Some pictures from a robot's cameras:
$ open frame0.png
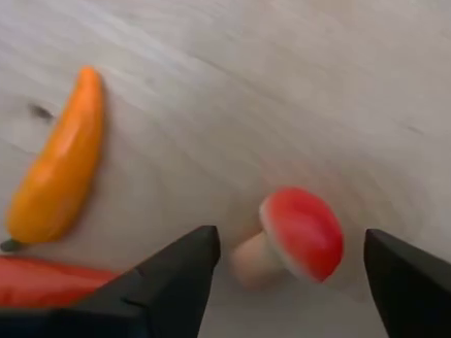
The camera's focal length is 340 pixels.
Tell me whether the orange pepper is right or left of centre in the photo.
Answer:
left
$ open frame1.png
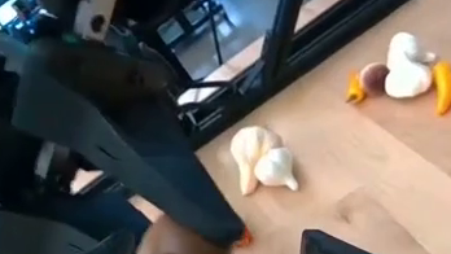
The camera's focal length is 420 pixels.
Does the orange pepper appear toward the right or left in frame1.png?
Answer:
right
